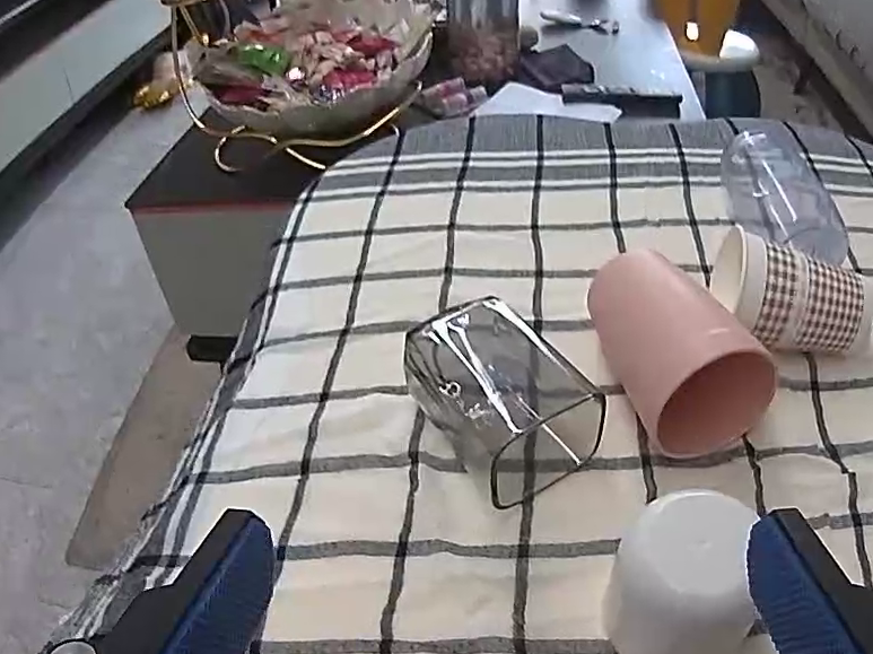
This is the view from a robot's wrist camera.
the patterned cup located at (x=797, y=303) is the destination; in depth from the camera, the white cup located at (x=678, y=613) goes farther
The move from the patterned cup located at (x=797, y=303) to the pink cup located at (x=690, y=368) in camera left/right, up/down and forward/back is 7.9 cm left, 3.3 cm down and 5.7 cm back.
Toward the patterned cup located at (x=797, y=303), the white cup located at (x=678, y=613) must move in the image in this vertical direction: up.
